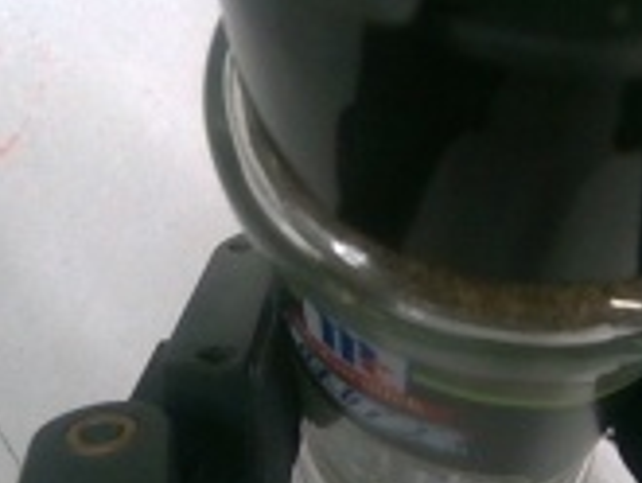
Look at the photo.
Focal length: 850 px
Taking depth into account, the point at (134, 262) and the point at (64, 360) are 19 mm apart.
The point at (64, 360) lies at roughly 133 mm from the camera.
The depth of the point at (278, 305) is 80 mm.
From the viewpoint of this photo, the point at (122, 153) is 153 mm away.
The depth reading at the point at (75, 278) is 141 mm.
